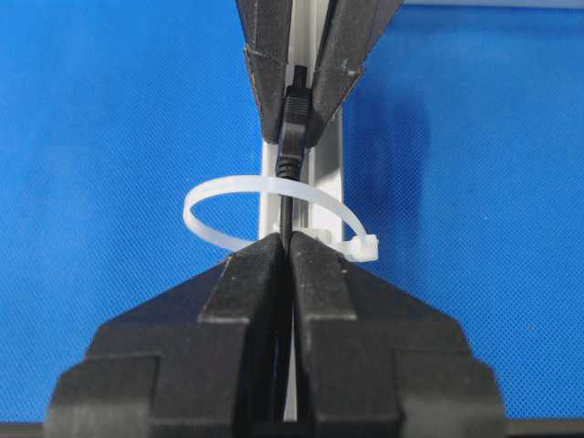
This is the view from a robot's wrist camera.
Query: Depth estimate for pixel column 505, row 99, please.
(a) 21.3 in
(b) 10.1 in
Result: b
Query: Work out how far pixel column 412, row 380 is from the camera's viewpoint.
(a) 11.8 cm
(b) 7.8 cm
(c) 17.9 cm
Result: b
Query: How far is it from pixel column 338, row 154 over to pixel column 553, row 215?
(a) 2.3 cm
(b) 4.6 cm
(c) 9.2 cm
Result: c
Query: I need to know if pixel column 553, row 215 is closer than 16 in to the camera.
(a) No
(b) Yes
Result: b
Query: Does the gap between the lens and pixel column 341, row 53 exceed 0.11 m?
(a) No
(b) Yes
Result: b
